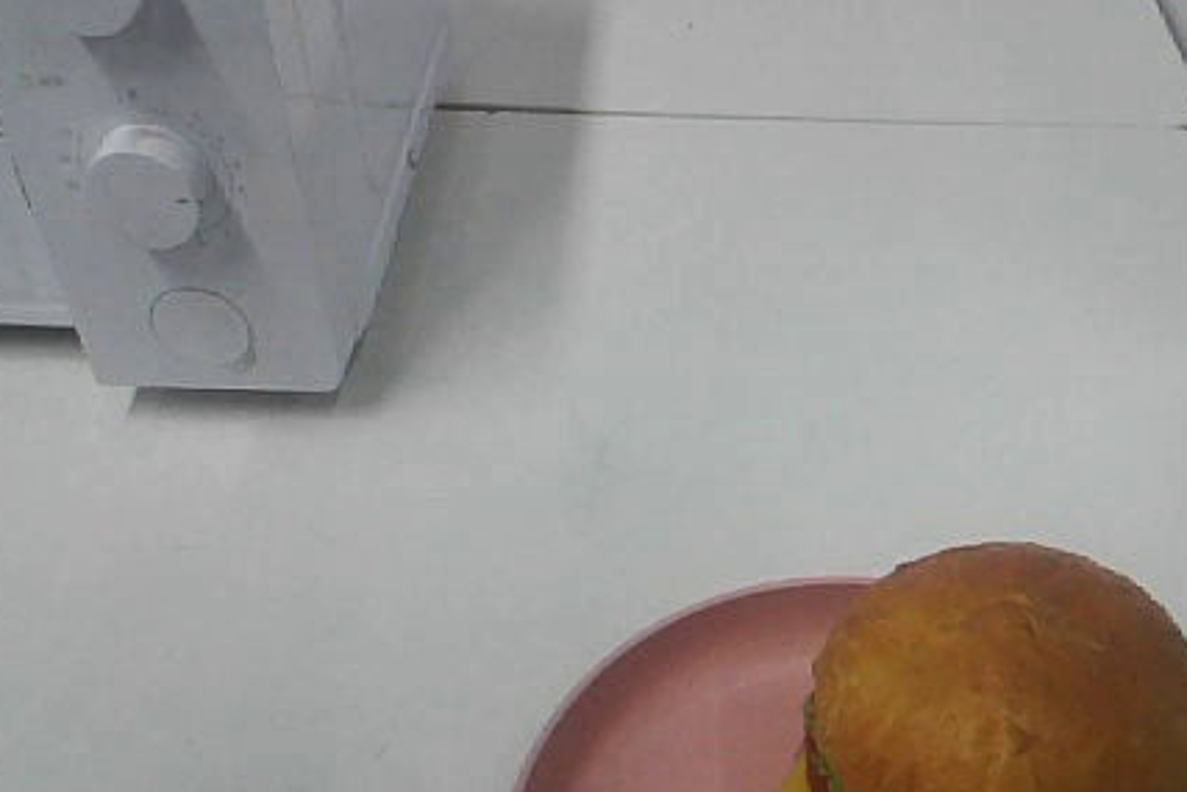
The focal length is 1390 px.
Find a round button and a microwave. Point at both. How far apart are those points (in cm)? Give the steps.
Round button: pixel (201, 326), depth ≈ 50.3 cm
Microwave: pixel (145, 140), depth ≈ 44.2 cm
Difference in the image plane ≈ 4.9 cm
Depth difference = 50.3 − 44.2 = 6.1 cm
Distance = √(difference in the image plane² + depth difference²) = √(4.9² + 6.1²) = 7.8 cm
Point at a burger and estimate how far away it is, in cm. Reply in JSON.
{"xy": [1004, 693], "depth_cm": 32.3}
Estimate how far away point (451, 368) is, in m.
0.556
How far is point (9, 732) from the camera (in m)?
0.430
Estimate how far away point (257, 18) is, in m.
0.420
